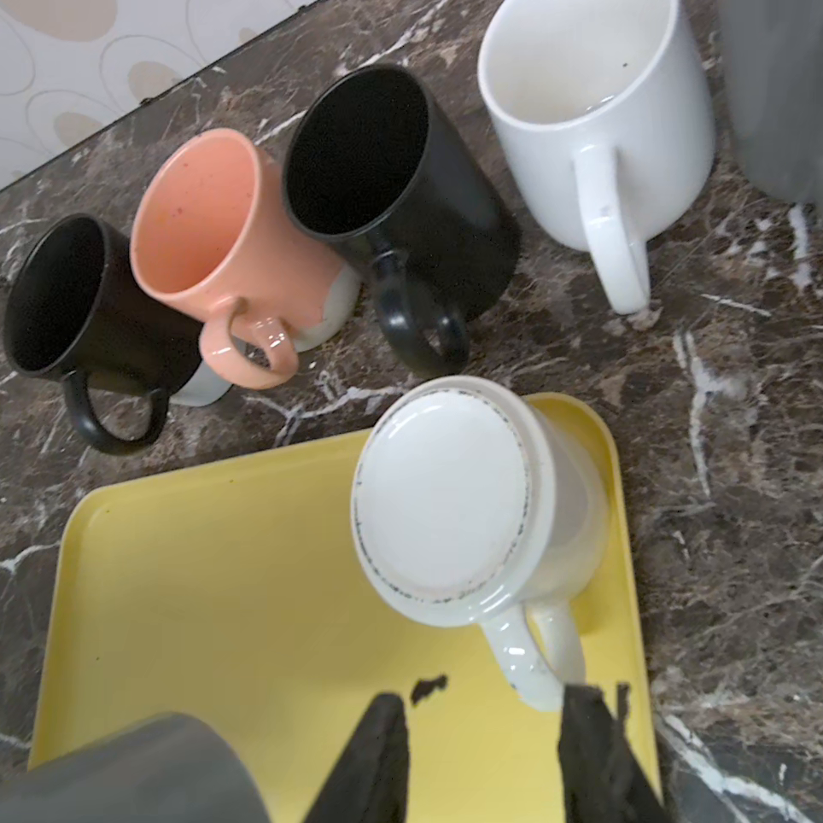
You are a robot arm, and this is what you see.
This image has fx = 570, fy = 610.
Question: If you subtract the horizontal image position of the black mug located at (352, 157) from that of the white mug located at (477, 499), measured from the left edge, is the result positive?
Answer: yes

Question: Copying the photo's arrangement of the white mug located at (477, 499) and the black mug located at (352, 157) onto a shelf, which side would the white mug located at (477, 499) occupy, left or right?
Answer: right

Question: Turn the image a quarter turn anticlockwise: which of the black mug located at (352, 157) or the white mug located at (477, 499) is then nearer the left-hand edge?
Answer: the black mug

